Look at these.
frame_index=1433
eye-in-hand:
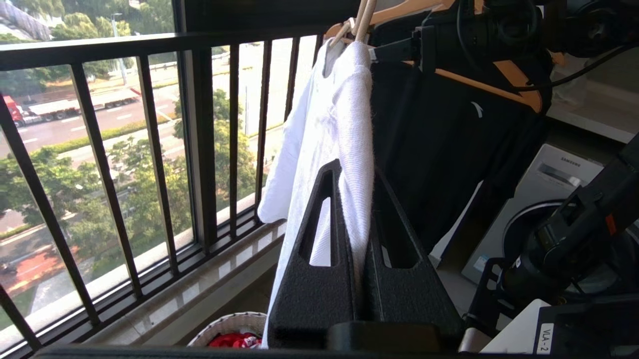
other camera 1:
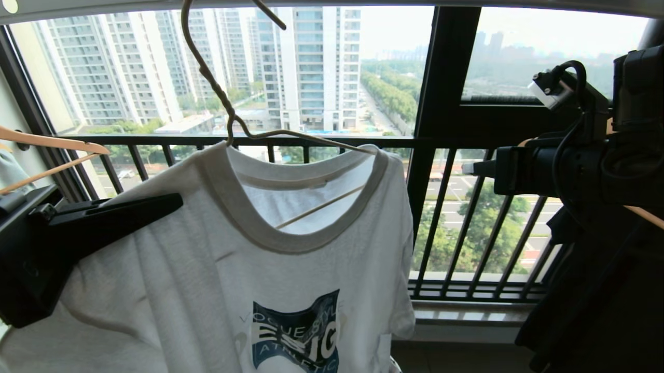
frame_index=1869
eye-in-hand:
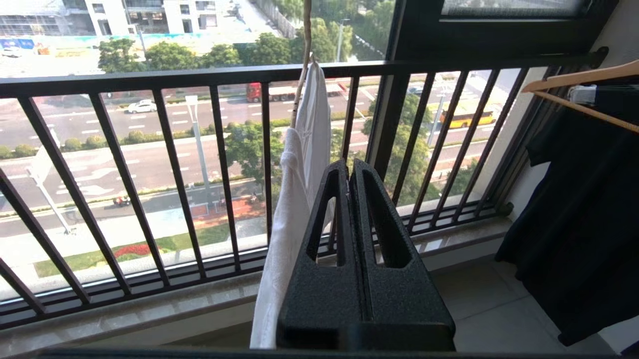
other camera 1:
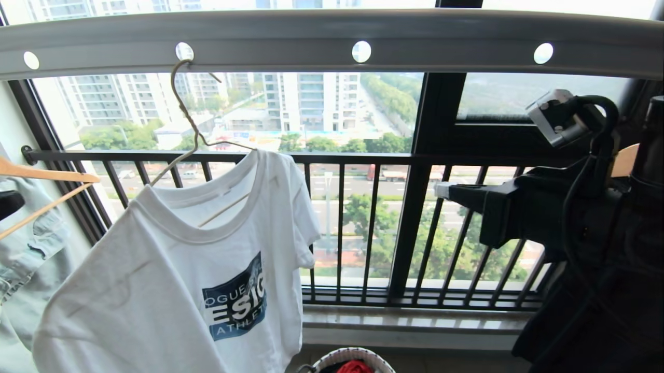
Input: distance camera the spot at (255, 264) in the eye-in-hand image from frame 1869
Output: around 0.965 metres
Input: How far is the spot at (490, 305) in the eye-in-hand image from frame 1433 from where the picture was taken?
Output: around 0.581 metres
